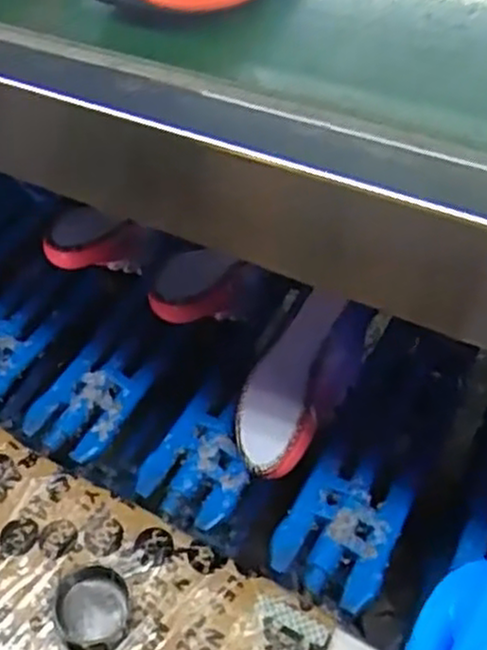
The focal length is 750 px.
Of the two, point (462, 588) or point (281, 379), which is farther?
point (281, 379)

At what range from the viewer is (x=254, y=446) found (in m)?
0.70

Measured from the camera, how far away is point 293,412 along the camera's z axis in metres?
0.70

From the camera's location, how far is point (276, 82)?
41.4 cm

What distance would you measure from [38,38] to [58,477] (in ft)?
1.26

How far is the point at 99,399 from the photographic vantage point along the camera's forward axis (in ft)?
2.50

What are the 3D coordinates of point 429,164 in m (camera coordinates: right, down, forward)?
(0.087, -0.076, 0.357)

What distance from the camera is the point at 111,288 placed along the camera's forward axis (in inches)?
33.05

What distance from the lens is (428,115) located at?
39.7cm

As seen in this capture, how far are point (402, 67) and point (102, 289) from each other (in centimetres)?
50.2

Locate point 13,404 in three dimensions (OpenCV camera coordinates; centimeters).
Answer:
(-30.8, 10.7, 98.8)

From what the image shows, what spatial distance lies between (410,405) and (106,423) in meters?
0.31

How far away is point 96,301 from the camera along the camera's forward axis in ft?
2.75

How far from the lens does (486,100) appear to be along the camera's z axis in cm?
40.7

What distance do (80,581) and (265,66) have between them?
41.2cm

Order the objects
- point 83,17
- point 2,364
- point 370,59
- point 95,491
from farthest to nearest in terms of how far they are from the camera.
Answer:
point 2,364 > point 95,491 > point 83,17 > point 370,59

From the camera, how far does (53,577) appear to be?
2.006 ft

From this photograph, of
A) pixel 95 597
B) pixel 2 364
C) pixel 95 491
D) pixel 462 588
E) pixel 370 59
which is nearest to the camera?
pixel 462 588

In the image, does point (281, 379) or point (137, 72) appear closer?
point (137, 72)

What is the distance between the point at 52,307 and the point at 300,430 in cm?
33.0

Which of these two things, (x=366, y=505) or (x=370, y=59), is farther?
(x=366, y=505)

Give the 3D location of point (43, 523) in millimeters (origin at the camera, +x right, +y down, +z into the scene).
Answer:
(-171, 169, 637)

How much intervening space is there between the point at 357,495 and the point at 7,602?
315mm
